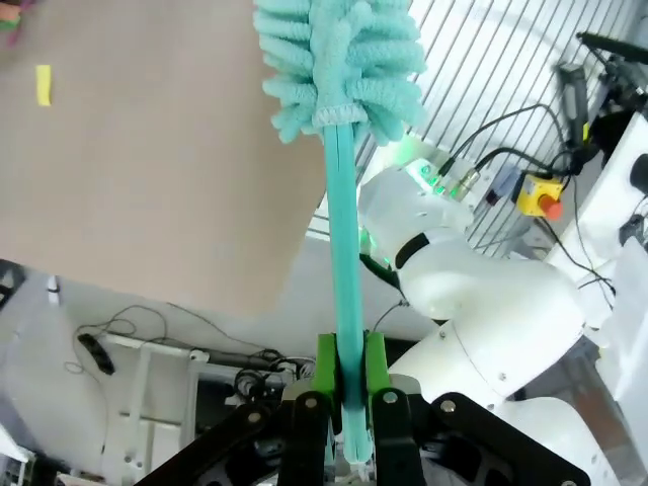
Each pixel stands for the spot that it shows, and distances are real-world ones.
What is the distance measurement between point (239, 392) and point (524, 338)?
1.741 meters

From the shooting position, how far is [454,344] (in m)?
0.348

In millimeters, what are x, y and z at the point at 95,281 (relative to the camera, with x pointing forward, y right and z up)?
(475, -351, -48)

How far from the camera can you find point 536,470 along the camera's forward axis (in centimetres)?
6.7

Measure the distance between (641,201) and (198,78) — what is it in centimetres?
88.7

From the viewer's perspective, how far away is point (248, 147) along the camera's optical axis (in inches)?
15.89

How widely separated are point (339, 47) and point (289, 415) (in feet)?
0.369

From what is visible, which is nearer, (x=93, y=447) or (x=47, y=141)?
(x=47, y=141)

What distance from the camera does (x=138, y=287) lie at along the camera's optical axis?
0.495 meters

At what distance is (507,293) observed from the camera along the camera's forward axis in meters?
0.332

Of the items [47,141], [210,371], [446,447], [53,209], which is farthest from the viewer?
[210,371]

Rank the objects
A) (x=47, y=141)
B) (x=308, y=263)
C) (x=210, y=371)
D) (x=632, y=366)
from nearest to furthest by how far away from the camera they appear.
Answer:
(x=47, y=141), (x=632, y=366), (x=308, y=263), (x=210, y=371)

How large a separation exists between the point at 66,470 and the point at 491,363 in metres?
5.009

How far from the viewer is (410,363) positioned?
1.222 ft

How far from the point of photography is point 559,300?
0.987ft

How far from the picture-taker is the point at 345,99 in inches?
4.23

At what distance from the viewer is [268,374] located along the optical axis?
191.6cm

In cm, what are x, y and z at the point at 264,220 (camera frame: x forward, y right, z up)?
(46.6, -8.3, 3.8)

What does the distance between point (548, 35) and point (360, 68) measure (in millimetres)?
616

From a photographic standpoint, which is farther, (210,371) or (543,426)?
(210,371)

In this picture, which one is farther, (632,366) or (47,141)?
(632,366)

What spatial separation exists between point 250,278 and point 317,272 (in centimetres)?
117.8

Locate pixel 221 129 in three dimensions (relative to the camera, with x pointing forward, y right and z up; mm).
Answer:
(385, -121, 135)
